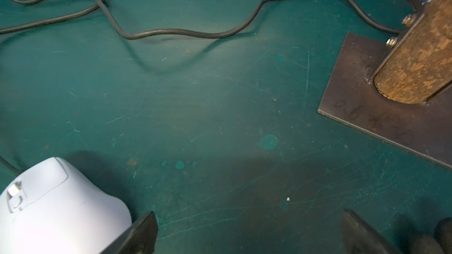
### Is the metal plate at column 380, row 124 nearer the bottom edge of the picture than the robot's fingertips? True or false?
False.

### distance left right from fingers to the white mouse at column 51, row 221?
12.9 cm to the left to line up with the white mouse at column 51, row 221.

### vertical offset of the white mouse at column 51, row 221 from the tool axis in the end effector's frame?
The up/down move of the end effector in its own frame that lines it up with the white mouse at column 51, row 221 is 2.3 cm down.

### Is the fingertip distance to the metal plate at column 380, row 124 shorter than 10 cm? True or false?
false

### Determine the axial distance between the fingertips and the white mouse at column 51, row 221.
About 1.9 cm, forward only.

